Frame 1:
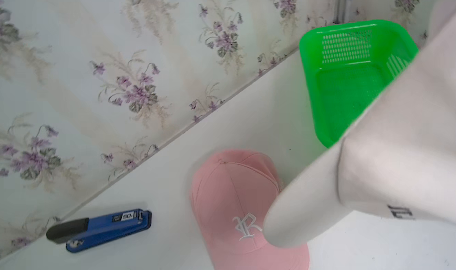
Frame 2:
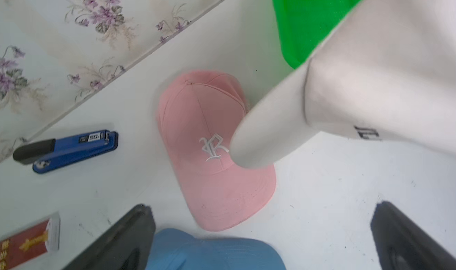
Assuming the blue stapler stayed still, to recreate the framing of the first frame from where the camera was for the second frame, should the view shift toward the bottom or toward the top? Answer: toward the top
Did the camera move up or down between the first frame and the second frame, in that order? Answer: down
